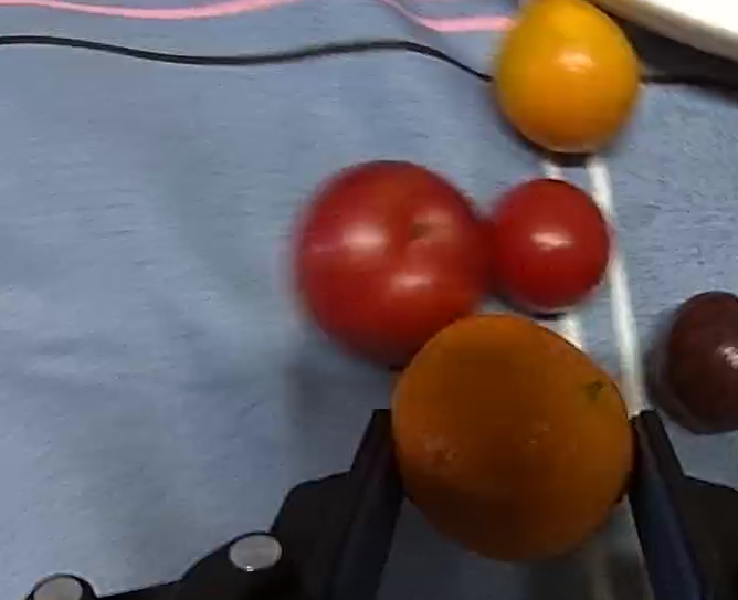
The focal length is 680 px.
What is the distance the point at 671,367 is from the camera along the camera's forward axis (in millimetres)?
136

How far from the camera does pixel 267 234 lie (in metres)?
0.165

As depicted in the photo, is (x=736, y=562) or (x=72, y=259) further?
(x=72, y=259)

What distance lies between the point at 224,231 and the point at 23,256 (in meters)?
0.059

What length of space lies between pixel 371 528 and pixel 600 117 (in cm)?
11.1

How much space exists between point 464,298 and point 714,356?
0.055 meters

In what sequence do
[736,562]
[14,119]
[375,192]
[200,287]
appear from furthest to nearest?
1. [14,119]
2. [200,287]
3. [375,192]
4. [736,562]

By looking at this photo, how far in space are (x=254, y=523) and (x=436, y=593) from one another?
1.62 inches

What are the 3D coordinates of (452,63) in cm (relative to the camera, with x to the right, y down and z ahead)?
(2.1, -6.5, 17.7)

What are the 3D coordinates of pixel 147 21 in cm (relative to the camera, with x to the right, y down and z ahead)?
(-7.3, -8.4, 19.2)

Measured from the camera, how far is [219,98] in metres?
0.181

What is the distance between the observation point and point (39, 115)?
0.181m

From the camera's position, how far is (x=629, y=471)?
0.348ft

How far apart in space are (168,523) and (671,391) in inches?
4.57

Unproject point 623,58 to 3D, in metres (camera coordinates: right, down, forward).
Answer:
(0.060, -0.059, 0.148)

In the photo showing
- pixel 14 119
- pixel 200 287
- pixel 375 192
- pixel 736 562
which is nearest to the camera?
pixel 736 562

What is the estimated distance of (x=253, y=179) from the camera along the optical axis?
0.561 feet

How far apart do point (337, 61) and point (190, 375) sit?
0.305ft

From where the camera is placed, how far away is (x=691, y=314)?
136mm

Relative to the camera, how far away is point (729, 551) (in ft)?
0.242

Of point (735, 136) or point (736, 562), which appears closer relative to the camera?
point (736, 562)

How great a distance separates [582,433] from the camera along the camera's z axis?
101 millimetres

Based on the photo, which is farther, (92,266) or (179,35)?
(179,35)
